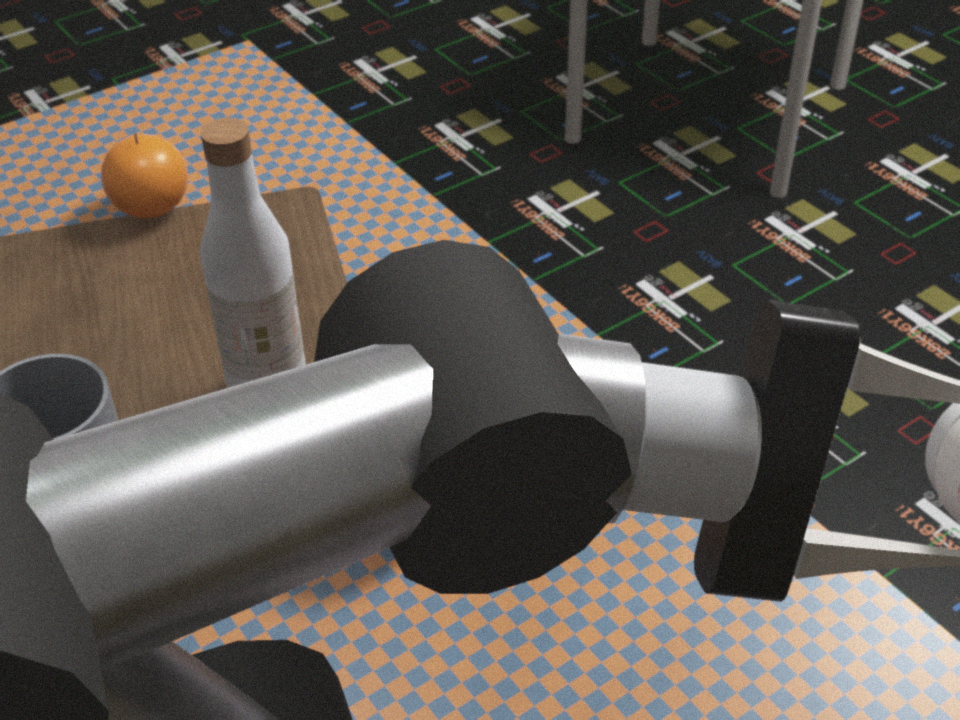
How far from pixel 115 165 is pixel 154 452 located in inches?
27.69

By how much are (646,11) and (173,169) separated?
1635 millimetres

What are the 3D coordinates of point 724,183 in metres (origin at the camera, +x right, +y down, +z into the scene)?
(0.420, -0.303, 2.254)

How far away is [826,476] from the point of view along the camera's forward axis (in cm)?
176.3

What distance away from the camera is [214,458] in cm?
46.3

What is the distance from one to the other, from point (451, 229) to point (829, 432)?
589 mm

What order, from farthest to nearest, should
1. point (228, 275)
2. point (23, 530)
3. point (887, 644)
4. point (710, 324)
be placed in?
point (710, 324), point (228, 275), point (887, 644), point (23, 530)

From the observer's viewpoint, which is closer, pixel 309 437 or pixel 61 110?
pixel 309 437

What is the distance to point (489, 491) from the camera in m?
0.531

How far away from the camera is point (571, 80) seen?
2263 millimetres

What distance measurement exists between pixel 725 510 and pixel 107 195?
0.716 m

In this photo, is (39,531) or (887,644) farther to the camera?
(887,644)

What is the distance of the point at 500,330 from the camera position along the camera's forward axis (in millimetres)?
548

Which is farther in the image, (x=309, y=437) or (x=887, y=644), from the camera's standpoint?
(x=887, y=644)

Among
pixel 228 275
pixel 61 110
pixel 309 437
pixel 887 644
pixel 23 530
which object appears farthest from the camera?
pixel 61 110

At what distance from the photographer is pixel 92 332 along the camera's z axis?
1.037m

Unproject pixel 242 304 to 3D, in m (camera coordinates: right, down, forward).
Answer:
(-0.161, -0.038, 0.887)

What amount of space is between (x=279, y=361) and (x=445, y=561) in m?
0.409

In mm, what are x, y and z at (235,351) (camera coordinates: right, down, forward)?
(-171, -6, 921)

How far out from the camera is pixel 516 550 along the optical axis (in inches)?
22.20

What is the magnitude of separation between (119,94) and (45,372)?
1.636 ft

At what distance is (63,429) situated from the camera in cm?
91.8

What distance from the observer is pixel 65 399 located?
90.0cm
